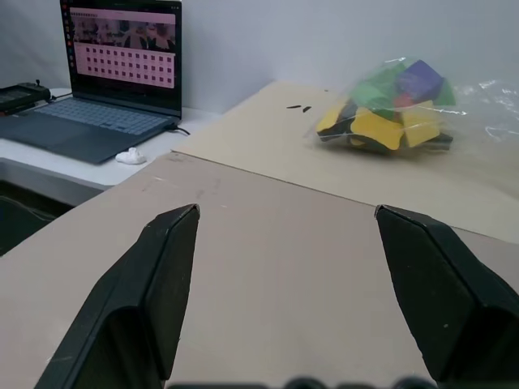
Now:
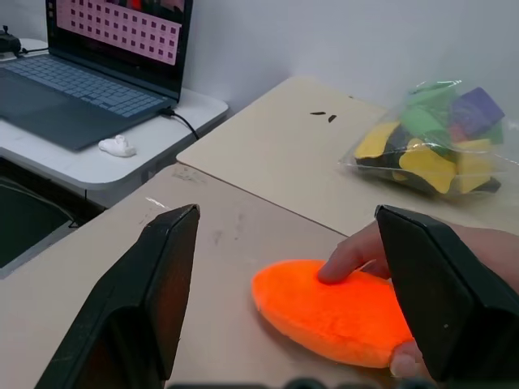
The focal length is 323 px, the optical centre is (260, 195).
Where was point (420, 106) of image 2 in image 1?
[368, 82]
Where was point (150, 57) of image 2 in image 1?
[153, 84]
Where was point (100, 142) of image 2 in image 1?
[117, 155]
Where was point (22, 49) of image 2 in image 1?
[51, 96]
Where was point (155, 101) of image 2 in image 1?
[161, 120]
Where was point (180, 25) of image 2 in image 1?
[174, 54]
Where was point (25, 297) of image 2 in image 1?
[65, 235]
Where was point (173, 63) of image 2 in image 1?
[172, 87]
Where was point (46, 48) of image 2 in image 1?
[70, 93]
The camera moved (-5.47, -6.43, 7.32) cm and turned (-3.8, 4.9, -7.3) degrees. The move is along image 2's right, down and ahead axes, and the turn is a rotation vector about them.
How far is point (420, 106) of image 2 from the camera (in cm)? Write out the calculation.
Same point in image 1: (368, 82)
Lens distortion: small
Without the rotation = (368, 82) rotated by (3.8, -4.9, 7.3) degrees = (355, 74)
Disparity in x = 355 − 420 = -65 px
Pixels from centre = 355 − 260 = 95 px
Depth = (focal length × move right − pixels from centre × move ahead) / disparity = (323 × (-5.47) − 95 × 7.32) / (-65) = (-1766.81 − 695.4) / (-65) = -2462.21 / (-65) = 37.9 cm
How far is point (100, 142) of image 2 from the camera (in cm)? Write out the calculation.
Same point in image 1: (117, 155)
Lens distortion: small
Without the rotation = (117, 155) rotated by (3.8, -4.9, 7.3) degrees = (89, 110)
Disparity in y = 110 − 142 = -32 px
Pixels from centre = 110 − 195 = -85 px
Depth = (focal length × move down − pixels from centre × move ahead) / disparity = (323 × (-6.43) − (-85) × 7.32) / (-32) = (-2076.89 − (-622.2)) / (-32) = -1454.69 / (-32) = 45.5 cm
